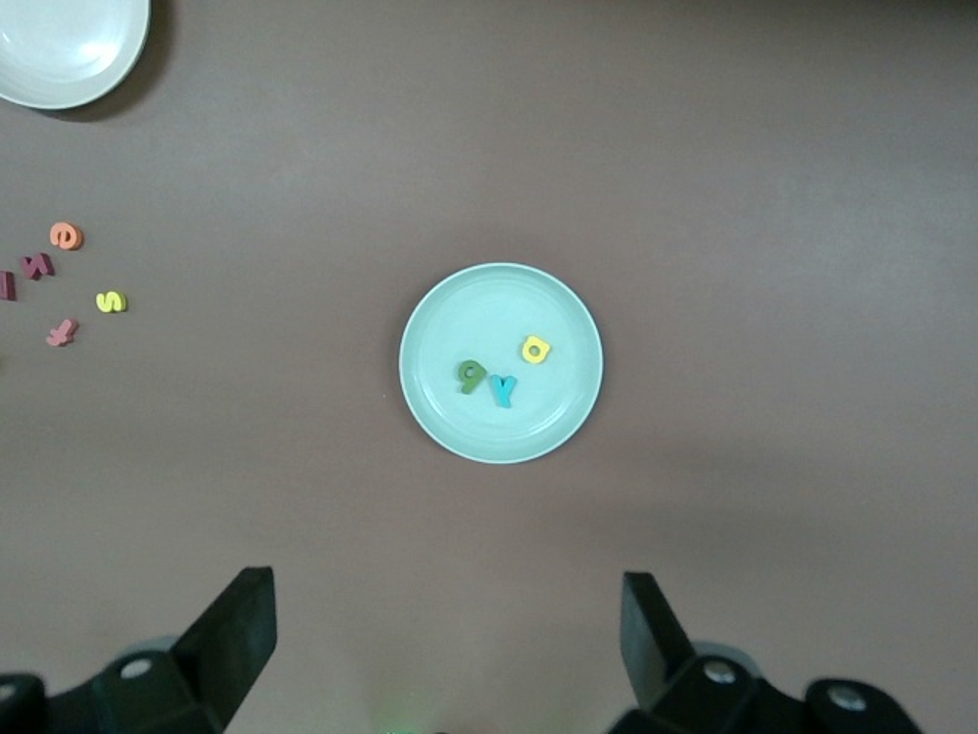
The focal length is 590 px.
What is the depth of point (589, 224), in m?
0.578
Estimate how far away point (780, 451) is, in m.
0.613
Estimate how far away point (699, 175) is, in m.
0.569
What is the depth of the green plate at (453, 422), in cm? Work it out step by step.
Actual size: about 19.9 cm
Edge pixels: (399, 363), (602, 363)
Size in pixels = 602 - 399 = 203 px
Depth = focal length * actual size / size in pixels = 590 * 19.9 / 203 = 57.8 cm
